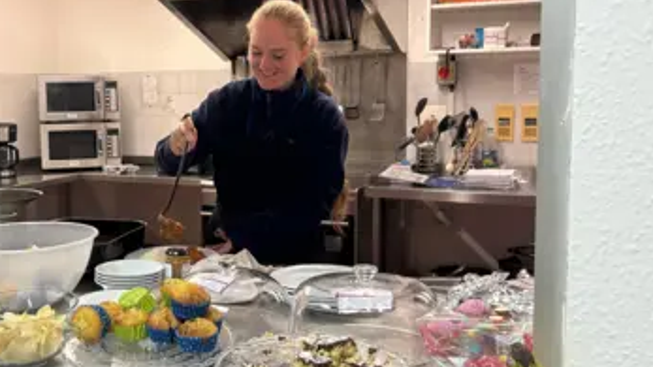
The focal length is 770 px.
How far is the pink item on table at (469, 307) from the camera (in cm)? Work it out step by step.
Edge pixels: (455, 308), (488, 308)
Real size ≈ 5.5 cm
Apparent size = 488 − 455 = 33 px
Distance = focal length × real size / apparent size = 770 × 5.5 / 33 = 128.3 cm
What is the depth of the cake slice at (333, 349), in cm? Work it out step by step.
Edge pixels: (302, 349), (358, 350)
Real size ≈ 7.8 cm
Apparent size = √((358 − 302)² + (350 − 349)²) = 56 px
Distance = focal length × real size / apparent size = 770 × 7.8 / 56 = 107.2 cm
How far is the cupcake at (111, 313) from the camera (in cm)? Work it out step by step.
Edge pixels: (104, 301), (117, 322)
Real size ≈ 3.8 cm
Apparent size = √((117 − 104)² + (322 − 301)²) = 25 px
Distance = focal length × real size / apparent size = 770 × 3.8 / 25 = 117.0 cm
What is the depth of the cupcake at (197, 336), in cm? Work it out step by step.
Edge pixels: (175, 336), (219, 336)
Real size ≈ 6.6 cm
Apparent size = 219 − 175 = 44 px
Distance = focal length × real size / apparent size = 770 × 6.6 / 44 = 115.5 cm
